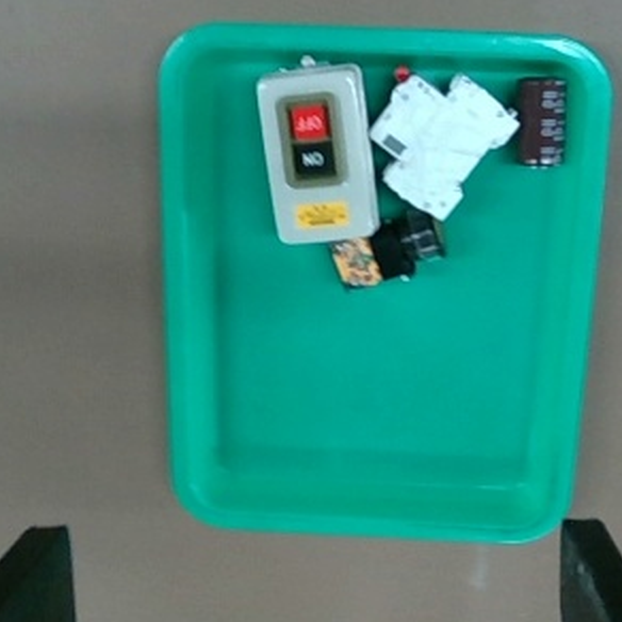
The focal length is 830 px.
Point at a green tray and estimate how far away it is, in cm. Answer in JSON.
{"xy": [401, 407], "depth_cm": 56.0}
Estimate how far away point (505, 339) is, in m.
0.543
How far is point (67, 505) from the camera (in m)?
0.594
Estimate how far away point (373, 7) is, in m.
0.494
